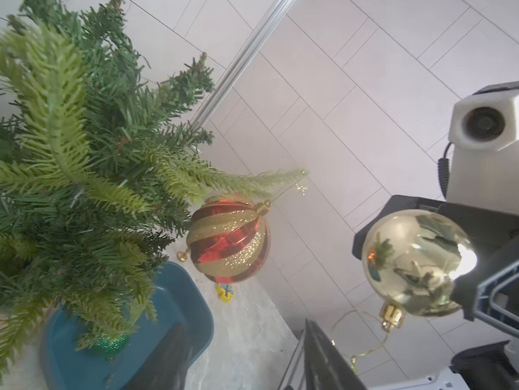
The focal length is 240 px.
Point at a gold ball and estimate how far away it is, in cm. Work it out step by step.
Position in the image: (418, 252)
Edge pixels: (400, 306), (435, 213)
Span in the image = sqrt((435 - 400)^2 + (306 - 213)^2) = 99 px
Physical span: about 5.3 cm
Distance = focal length * physical span / span in the image = 240 * 5.3 / 99 = 12.8 cm
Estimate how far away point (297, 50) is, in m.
0.701
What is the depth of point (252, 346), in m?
0.557
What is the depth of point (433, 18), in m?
0.575
